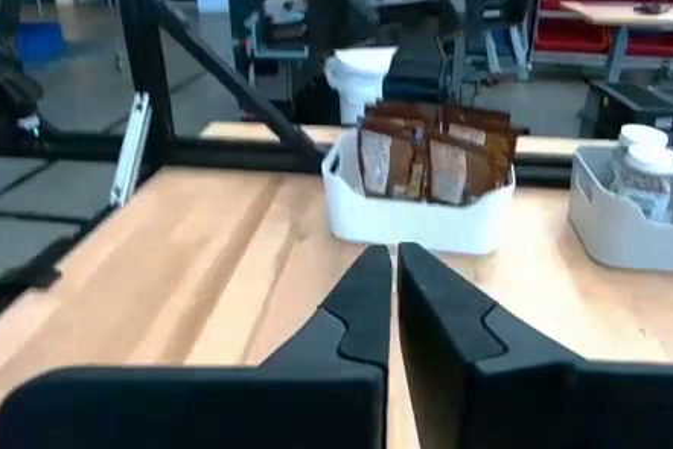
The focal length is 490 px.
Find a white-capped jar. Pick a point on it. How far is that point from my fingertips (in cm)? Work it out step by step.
Where the fingertips would meet: at (389, 262), depth: about 10.9 cm
White-capped jar: at (650, 162), depth: about 47.1 cm
Forward = object depth - fingertip depth = 47.1 - 10.9 = 36.2 cm
Right of the fingertips: about 28.8 cm
Down from the fingertips: about -3.5 cm
Total distance = sqrt(forward^2 + right^2 + down^2) = sqrt(36.2^2 + 28.8^2 + (-3.5)^2) = 46.4 cm
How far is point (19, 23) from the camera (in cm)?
67.3
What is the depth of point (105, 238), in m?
0.540
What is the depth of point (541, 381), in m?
0.043
